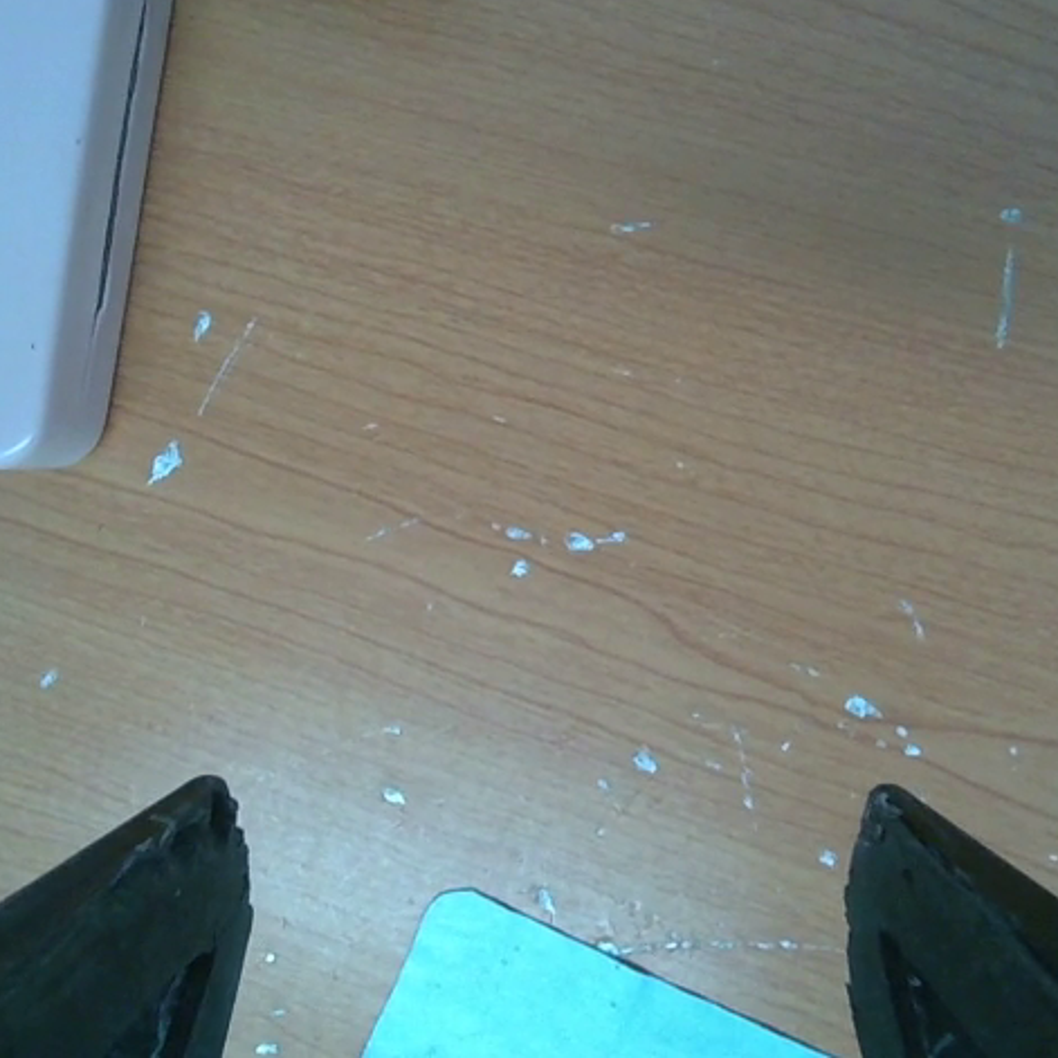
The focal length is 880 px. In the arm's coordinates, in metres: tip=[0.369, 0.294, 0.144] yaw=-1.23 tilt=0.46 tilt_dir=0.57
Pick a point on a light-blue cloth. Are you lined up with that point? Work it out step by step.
Light-blue cloth: at (497, 984)
Spot straight below the gripper: (608, 621)
Gap right in the picture ≈ -0.030 m
Gap up in the picture ≈ -0.100 m
Picture right, in the arm's axes = (cos(yaw), sin(yaw)) = (cos(-1.23), sin(-1.23)) = (0.334, -0.942)
Picture up, in the arm's axes = (-sin(yaw), cos(yaw)) = (0.942, 0.334)
Move = gap right × picture right + gap up × picture up = -0.030 × (0.334, -0.942) + (-0.100) × (0.942, 0.334) = (-0.104, -0.005) m
Target = tip + move = (0.369, 0.294) + (-0.104, -0.005) = (0.265, 0.289) m
Length of the move = √((-0.104)² + (-0.005)²) = 0.104 m
Lined up (within 0.02 m)? 0.104 ≥ 0.02, so no
